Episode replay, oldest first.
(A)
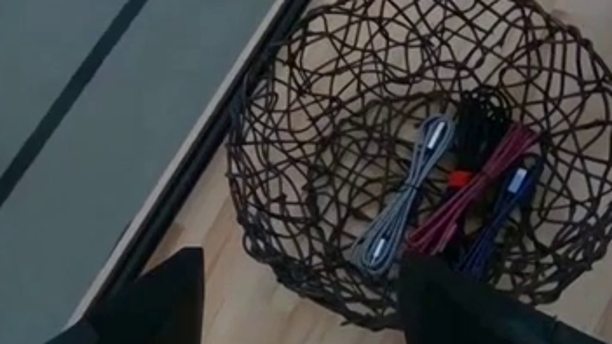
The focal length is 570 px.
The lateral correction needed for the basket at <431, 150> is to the right.
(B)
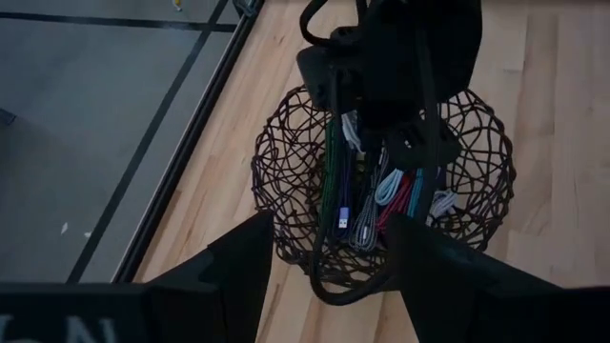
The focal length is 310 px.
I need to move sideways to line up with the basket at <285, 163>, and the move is 4.8 cm to the left.
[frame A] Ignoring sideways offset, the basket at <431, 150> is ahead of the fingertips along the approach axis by 40.1 cm.
